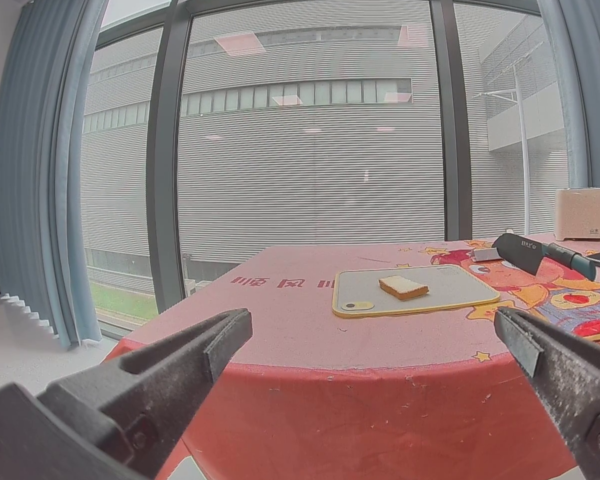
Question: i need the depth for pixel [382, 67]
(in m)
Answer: 1.026 metres.

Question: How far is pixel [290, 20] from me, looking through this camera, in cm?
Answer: 107.5 centimetres.

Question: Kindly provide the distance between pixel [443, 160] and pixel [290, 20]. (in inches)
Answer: 42.7 inches.

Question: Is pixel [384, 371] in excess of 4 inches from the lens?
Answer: Yes.

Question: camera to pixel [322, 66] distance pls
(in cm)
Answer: 109.3 centimetres.

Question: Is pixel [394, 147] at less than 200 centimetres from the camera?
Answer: Yes.

